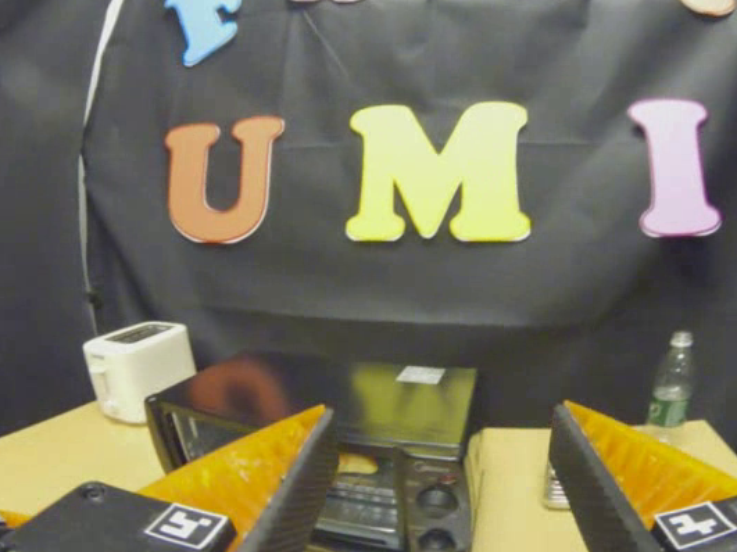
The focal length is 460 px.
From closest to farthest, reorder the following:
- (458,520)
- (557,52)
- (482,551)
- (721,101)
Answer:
(458,520) < (482,551) < (721,101) < (557,52)

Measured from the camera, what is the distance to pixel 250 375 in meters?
0.53

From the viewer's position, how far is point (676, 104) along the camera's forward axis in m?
0.67

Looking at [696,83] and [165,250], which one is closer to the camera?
[696,83]

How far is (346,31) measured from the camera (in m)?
0.89

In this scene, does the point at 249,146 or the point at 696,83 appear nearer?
the point at 696,83

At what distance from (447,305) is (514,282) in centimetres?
13.5

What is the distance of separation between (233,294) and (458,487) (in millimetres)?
744

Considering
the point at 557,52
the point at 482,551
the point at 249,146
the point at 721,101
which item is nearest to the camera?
the point at 482,551

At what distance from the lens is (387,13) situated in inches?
33.93

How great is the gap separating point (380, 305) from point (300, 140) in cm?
43.6

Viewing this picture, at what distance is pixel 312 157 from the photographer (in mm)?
915

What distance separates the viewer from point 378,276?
871 mm

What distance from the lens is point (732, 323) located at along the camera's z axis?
0.64m

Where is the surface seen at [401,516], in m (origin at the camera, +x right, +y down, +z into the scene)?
(0.020, 0.249, 0.351)

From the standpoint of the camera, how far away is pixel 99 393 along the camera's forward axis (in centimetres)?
68.6

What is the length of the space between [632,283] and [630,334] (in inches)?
4.39

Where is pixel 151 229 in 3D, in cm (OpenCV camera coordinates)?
(-54.9, -11.9, 102.3)

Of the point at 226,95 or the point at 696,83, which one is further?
the point at 226,95

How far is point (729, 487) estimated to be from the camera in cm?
7.2

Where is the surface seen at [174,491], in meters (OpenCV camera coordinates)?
(-0.053, 0.064, 0.096)

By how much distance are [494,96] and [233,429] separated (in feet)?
2.70

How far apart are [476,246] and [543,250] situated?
0.13 metres
